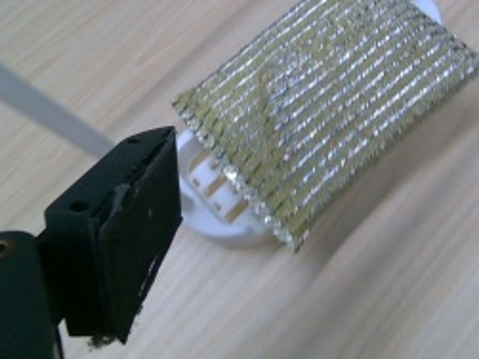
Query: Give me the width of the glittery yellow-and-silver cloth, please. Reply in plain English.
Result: Something like 81mm.
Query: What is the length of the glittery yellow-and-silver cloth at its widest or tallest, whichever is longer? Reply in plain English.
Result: 119mm, roughly.
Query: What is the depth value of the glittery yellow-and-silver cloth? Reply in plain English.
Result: Close to 189mm.
